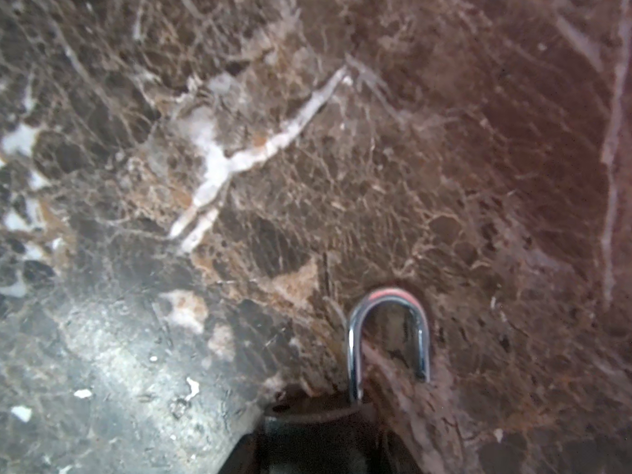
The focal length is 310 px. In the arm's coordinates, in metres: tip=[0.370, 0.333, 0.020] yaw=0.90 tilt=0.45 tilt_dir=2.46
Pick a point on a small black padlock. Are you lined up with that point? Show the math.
Small black padlock: at (320, 463)
Spot straight below the gripper: (312, 449)
Error right in the picture ≈ 0.002 m
Error up in the picture ≈ 0.001 m
Picture right, in the arm's axes = (cos(yaw), sin(yaw)) = (cos(0.90), sin(0.90)) = (0.622, 0.783)
Picture up, in the arm's axes = (-sin(yaw), cos(yaw)) = (-0.783, 0.622)
Move = error right × picture right + error up × picture up = 0.002 × (0.622, 0.783) + 0.001 × (-0.783, 0.622) = (0.000, 0.002) m
New position = tip + move = (0.370, 0.333) + (0.000, 0.002) = (0.370, 0.335) m
Length of the move = √(0.000² + 0.002²) = 0.002 m
Lined up (within 0.02 m)? 0.002 < 0.02, so yes
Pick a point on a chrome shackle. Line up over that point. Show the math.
Chrome shackle: at (388, 296)
Spot straight below the gripper: (312, 449)
Error right in the picture ≈ 0.024 m
Error up in the picture ≈ 0.044 m
Picture right, in the arm's axes = (cos(yaw), sin(yaw)) = (cos(0.90), sin(0.90)) = (0.622, 0.783)
Picture up, in the arm's axes = (-sin(yaw), cos(yaw)) = (-0.783, 0.622)
Move = error right × picture right + error up × picture up = 0.024 × (0.622, 0.783) + 0.044 × (-0.783, 0.622) = (-0.020, 0.046) m
New position = tip + move = (0.370, 0.333) + (-0.020, 0.046) = (0.350, 0.379) m
Length of the move = √((-0.020)² + 0.046²) = 0.050 m
Lined up before the move (within 0.02 m)? 0.050 ≥ 0.02, so no
